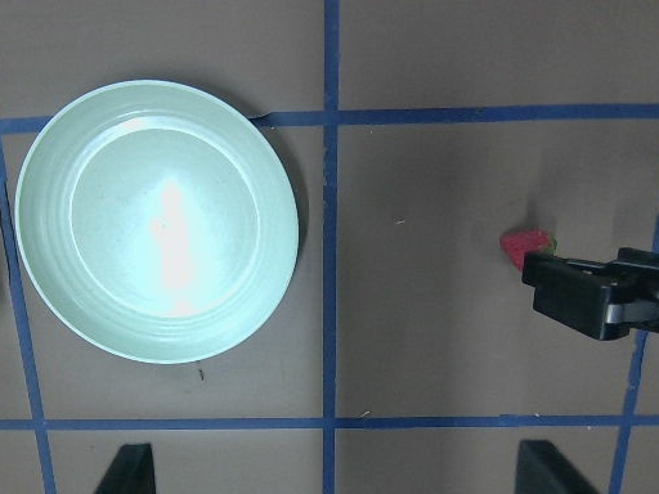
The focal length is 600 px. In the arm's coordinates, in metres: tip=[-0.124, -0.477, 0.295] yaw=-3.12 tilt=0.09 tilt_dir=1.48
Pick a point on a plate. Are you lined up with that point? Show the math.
Plate: pixel (156, 215)
Spot straight below the gripper: (319, 241)
Error right in the picture ≈ -0.117 m
Error up in the picture ≈ 0.023 m
Picture right, in the arm's axes = (cos(yaw), sin(yaw)) = (cos(-3.12), sin(-3.12)) = (-1.000, -0.022)
Picture up, in the arm's axes = (-sin(yaw), cos(yaw)) = (0.022, -1.000)
Move = error right × picture right + error up × picture up = -0.117 × (-1.000, -0.022) + 0.023 × (0.022, -1.000) = (0.118, -0.020) m
New position = tip + move = (-0.124, -0.477) + (0.118, -0.020) = (-0.006, -0.497) m
Length of the move = √(0.118² + (-0.020)²) = 0.120 m
Lined up (within 0.02 m)? 0.120 ≥ 0.02, so no
